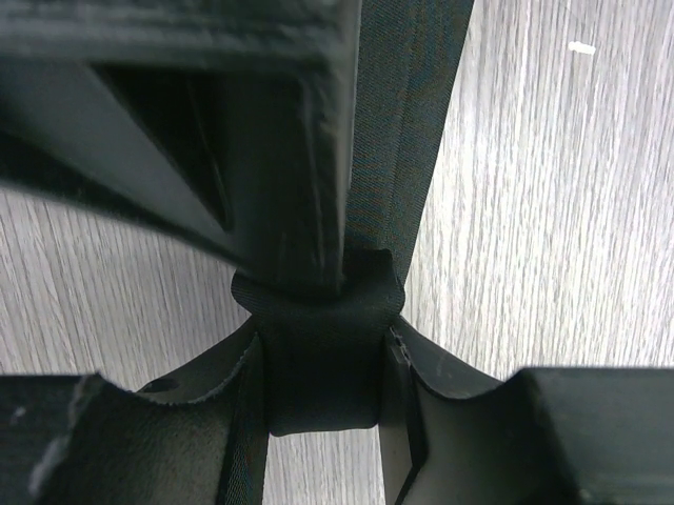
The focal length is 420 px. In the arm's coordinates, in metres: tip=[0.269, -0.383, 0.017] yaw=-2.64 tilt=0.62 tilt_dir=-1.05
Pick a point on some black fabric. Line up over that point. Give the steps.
Black fabric: pixel (321, 344)
Going straight down, the gripper lands at: (328, 305)
Gap right in the picture ≈ -0.002 m
Gap up in the picture ≈ 0.003 m
Picture right, in the arm's axes = (cos(yaw), sin(yaw)) = (cos(-2.64), sin(-2.64)) = (-0.877, -0.481)
Picture up, in the arm's axes = (-sin(yaw), cos(yaw)) = (0.481, -0.877)
Move = gap right × picture right + gap up × picture up = -0.002 × (-0.877, -0.481) + 0.003 × (0.481, -0.877) = (0.003, -0.002) m
Target = tip + move = (0.269, -0.383) + (0.003, -0.002) = (0.272, -0.385) m
Length of the move = √(0.003² + (-0.002)²) = 0.004 m
Lined up to begin with (within 0.02 m)? 0.004 < 0.02, so yes
